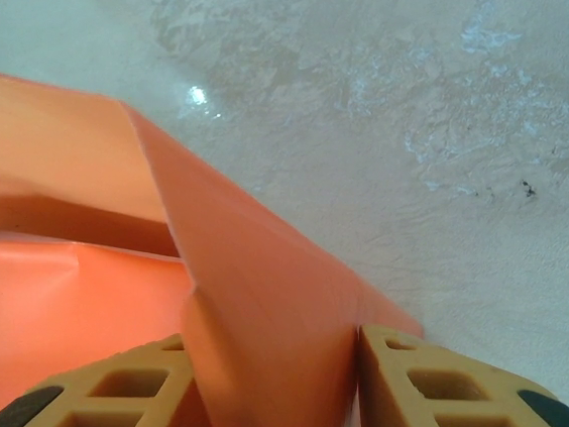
### Find out if the paper at (249, 295) is farther than 3 cm from the camera
Yes or no?
Yes.

### what is distance of point (410, 286) to the camera
Answer in centimetres. Round it.
Roughly 22 cm.

### Which of point (344, 349) and point (373, 25) is the camera farther from?
Point (373, 25).

### How far into the scene is point (171, 108), counting from the camera? Answer in centimetres. Round it.
Roughly 33 cm.

### Please report the distance between the lens and point (440, 367). Answer in centimetres. Round it.
Roughly 7 cm.

### Which is closest to the camera between point (271, 64) and point (297, 382)?
Point (297, 382).

